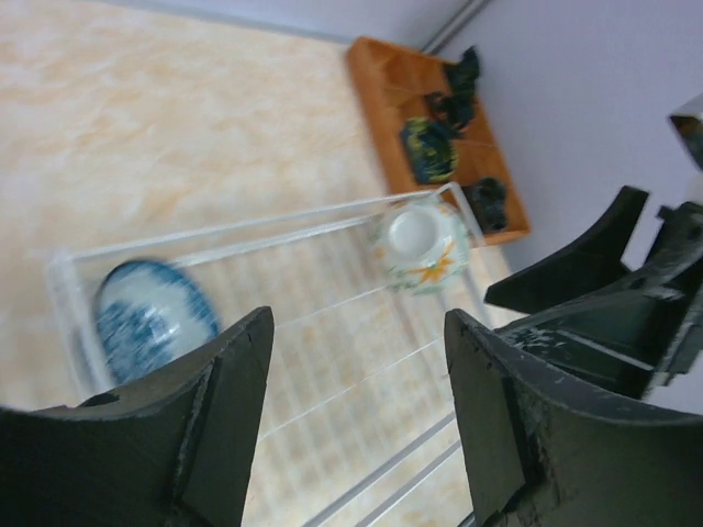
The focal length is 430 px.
Give the along-axis distance from the fingertip plane to the bowl seen at [155, 315]. Answer in a sentence.
Answer:
For the fingertips to be even with the bowl seen at [155, 315], the arm must advance 0.108 metres.
Determine whether the dish rack seen at [359, 434] is within 0.6 metres of the end-effector fingertips.
Answer:
yep
With respect to the gripper, is the bowl seen at [155, 315] located on the left or on the right? Answer in a sentence.
Answer:
Relative to the gripper, the bowl seen at [155, 315] is on the left.
